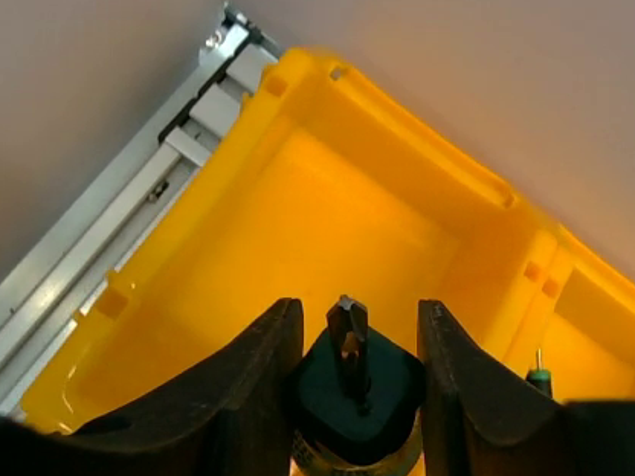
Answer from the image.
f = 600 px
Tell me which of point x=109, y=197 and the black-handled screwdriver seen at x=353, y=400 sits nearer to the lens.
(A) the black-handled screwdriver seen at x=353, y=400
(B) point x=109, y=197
(A) the black-handled screwdriver seen at x=353, y=400
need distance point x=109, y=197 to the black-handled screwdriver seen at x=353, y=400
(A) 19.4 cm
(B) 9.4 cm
(A) 19.4 cm
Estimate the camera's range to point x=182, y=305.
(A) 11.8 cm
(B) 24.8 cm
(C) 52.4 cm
(B) 24.8 cm
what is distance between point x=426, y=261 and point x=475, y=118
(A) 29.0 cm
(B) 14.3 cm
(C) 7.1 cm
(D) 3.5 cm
(C) 7.1 cm
